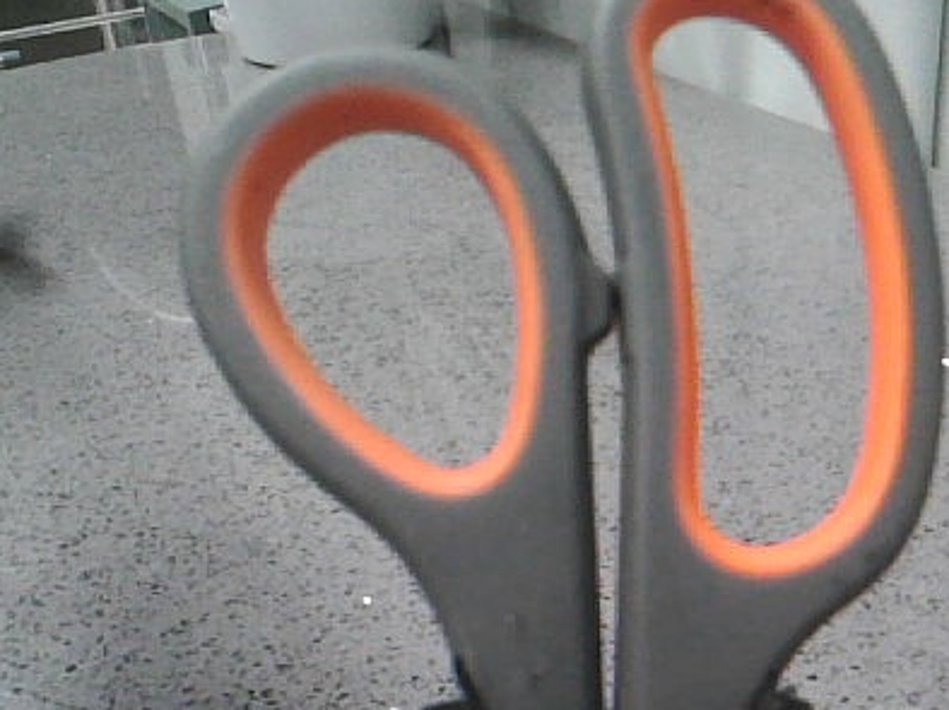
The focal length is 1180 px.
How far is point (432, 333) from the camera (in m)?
0.472
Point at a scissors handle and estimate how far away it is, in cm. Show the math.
Location: (718, 607)
Edges: (624, 440), (934, 428)
Size in the image = √((934 − 624)² + (440 − 428)²) = 310 px
Physical size ≈ 2.8 cm
Depth = focal length × physical size ÷ size in the image = 1180 × 2.8 ÷ 310 = 10.7 cm
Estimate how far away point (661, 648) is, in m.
0.102
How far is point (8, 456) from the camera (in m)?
0.402
